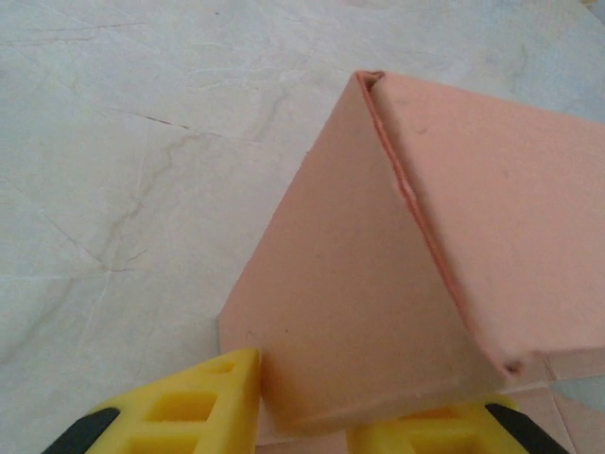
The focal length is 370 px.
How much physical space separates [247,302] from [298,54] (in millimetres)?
165

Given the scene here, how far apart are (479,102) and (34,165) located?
140 millimetres

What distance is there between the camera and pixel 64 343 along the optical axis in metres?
0.108

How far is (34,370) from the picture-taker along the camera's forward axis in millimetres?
103

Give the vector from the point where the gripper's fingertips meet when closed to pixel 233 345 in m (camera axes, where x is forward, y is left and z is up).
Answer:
(0.017, 0.019, 0.001)

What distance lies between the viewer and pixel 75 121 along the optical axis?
0.143 meters

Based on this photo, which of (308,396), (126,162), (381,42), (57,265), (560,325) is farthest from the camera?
(381,42)

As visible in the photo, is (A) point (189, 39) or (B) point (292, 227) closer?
(B) point (292, 227)

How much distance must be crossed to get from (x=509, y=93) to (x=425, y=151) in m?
0.294

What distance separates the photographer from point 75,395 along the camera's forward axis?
0.339ft

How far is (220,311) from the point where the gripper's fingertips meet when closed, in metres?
0.042

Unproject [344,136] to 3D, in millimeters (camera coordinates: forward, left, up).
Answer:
(62, -8, 15)

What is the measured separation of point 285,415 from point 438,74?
256 millimetres

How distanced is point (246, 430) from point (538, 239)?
6.2 centimetres

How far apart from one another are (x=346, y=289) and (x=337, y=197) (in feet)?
0.051

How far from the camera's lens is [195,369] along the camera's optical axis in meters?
0.079

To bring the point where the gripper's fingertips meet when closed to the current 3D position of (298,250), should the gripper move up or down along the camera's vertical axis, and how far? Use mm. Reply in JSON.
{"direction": "up", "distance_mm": 31}

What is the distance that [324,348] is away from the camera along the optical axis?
0.065 meters

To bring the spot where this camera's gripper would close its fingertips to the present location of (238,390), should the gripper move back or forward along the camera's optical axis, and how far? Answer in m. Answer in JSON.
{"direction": "back", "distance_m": 0.023}

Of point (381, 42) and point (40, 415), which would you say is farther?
point (381, 42)

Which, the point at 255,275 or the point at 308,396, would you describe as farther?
the point at 255,275

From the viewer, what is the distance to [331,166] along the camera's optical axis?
0.215ft

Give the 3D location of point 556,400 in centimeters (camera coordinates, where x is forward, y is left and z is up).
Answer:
(16.5, -11.6, -7.7)

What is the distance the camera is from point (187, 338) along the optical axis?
121 millimetres

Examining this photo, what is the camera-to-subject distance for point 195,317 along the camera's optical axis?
12.5 centimetres

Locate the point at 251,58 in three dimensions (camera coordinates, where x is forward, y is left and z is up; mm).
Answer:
(197, 24, 91)

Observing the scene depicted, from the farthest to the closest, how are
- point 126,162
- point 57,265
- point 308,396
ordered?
point 126,162
point 57,265
point 308,396
